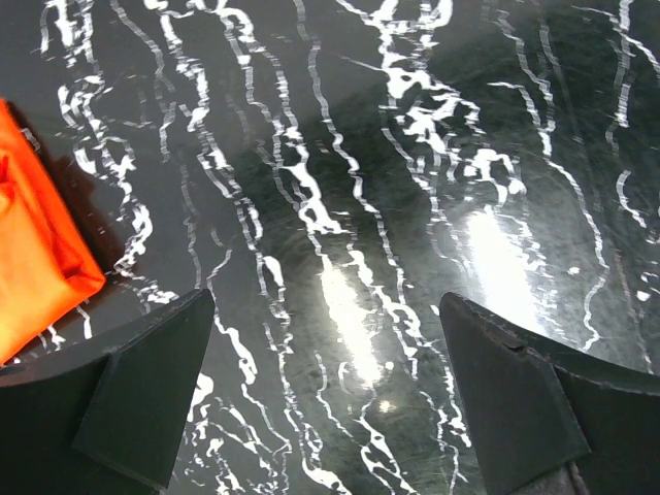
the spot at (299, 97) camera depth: 30.9 centimetres
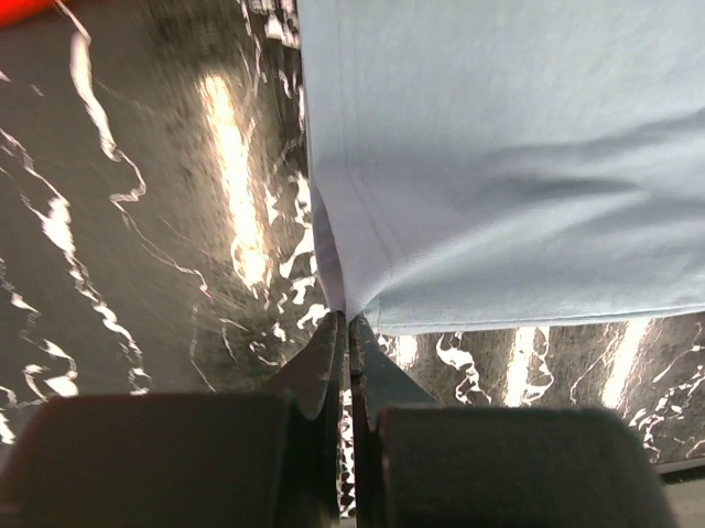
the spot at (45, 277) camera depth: 21.7 centimetres
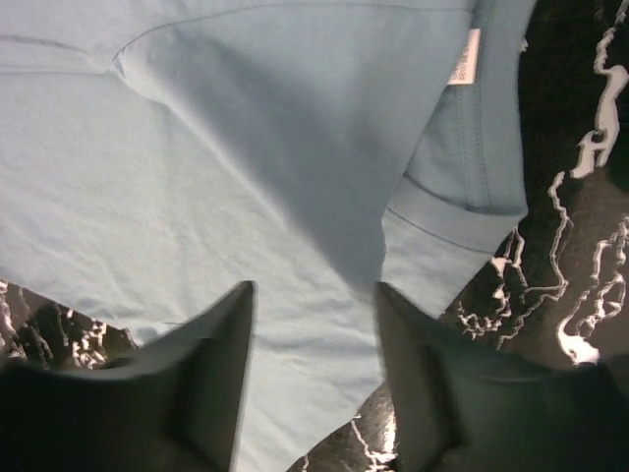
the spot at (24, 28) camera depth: 28.7 centimetres
